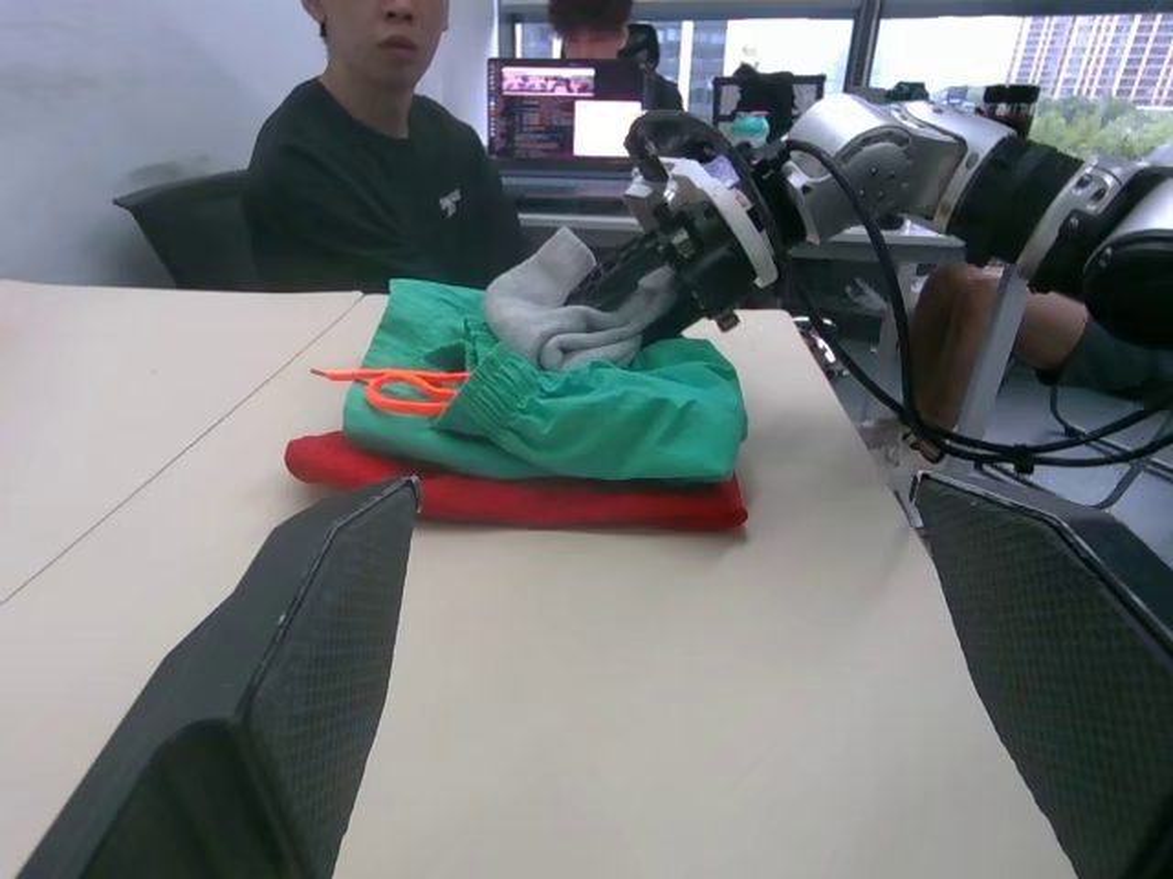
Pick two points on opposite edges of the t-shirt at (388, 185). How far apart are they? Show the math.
Physical size ≈ 33.5 cm
Endpoints: (246, 185), (501, 185)
Size in pixels = 501 - 246 = 255 px
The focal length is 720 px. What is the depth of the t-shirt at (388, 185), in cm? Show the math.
Distance = focal length × physical size / size in pixels = 720 × 33.5 / 255 = 94.6 cm
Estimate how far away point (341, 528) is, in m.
0.077
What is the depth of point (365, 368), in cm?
40.2
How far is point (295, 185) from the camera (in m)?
0.894
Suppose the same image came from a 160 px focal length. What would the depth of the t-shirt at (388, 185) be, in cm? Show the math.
Distance = focal length × physical size / size in pixels = 160 × 33.5 / 255 = 21.0 cm
